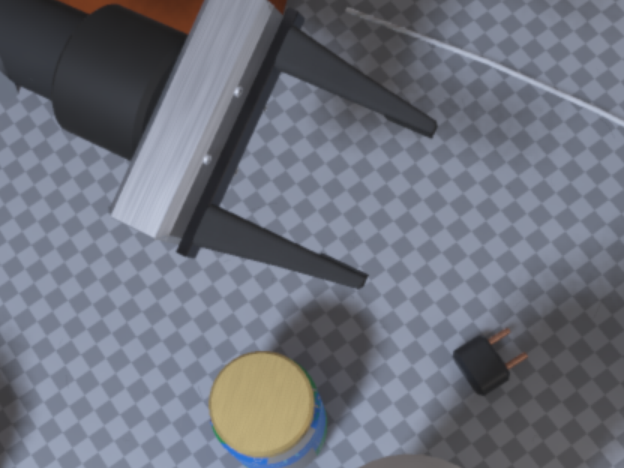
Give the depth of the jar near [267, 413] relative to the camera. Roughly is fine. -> Close to 64 cm.
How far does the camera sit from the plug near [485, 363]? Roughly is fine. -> 72 cm, roughly.
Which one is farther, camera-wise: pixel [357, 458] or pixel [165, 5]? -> I think pixel [165, 5].
